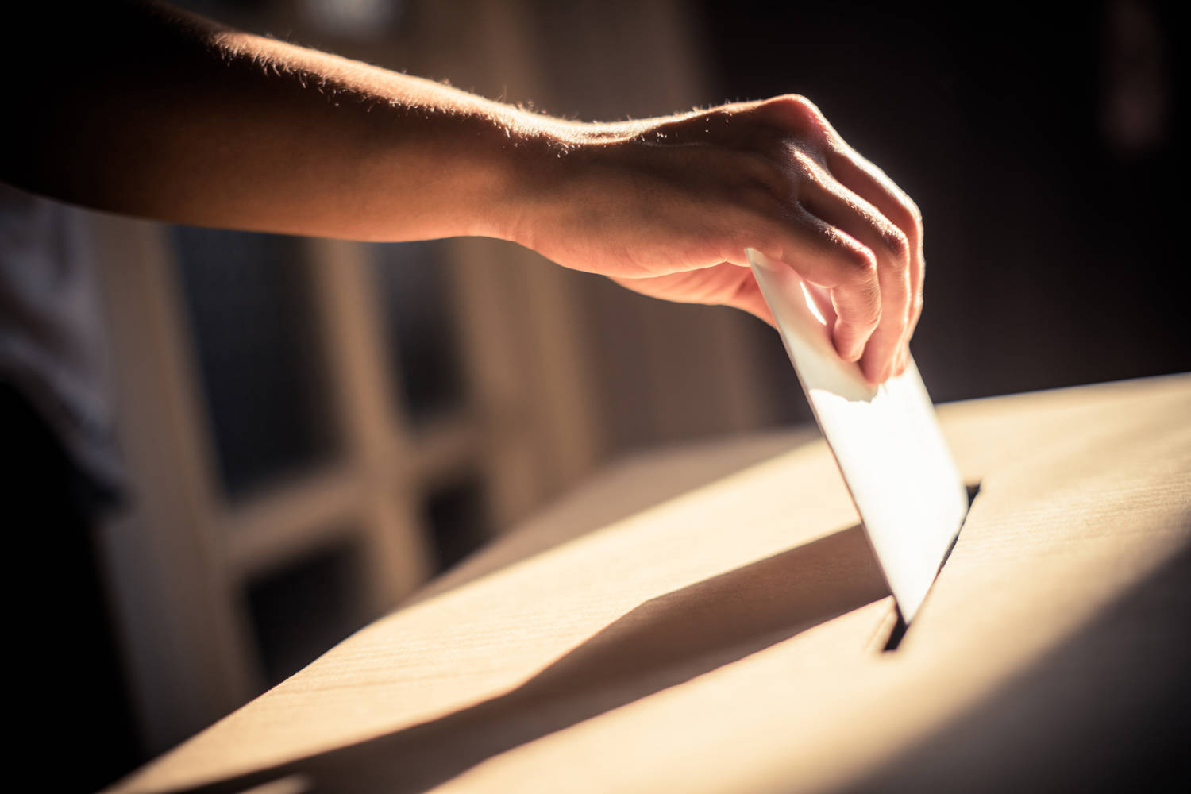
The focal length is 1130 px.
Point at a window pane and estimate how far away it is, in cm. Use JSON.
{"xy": [256, 352], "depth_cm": 110.2}
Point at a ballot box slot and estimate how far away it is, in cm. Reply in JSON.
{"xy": [895, 617], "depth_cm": 34.2}
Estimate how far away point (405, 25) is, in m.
1.324
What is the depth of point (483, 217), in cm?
44.8
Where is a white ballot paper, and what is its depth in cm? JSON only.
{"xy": [876, 441], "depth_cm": 38.7}
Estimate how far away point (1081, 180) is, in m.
1.176
